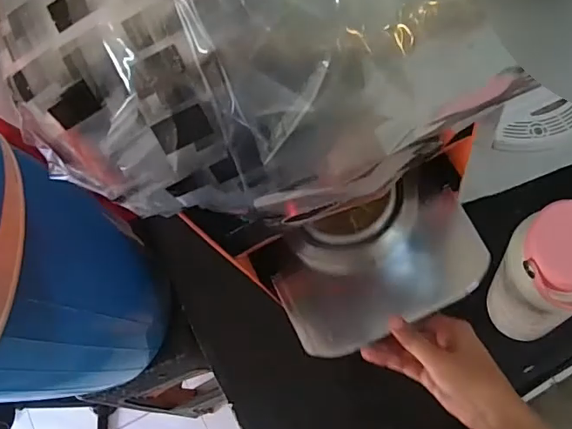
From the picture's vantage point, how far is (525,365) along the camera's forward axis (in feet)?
1.803

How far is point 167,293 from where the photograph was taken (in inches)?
33.17

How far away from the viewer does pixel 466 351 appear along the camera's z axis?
38.6 centimetres

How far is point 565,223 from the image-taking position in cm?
36.3

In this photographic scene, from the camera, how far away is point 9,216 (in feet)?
1.583

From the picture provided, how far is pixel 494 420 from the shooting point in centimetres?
35.7

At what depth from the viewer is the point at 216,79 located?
139 millimetres

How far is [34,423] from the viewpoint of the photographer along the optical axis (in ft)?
5.105

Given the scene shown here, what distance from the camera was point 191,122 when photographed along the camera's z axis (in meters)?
0.144

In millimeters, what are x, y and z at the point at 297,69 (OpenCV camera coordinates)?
(3, -39, 141)

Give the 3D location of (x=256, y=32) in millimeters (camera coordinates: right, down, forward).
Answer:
(-8, -47, 133)
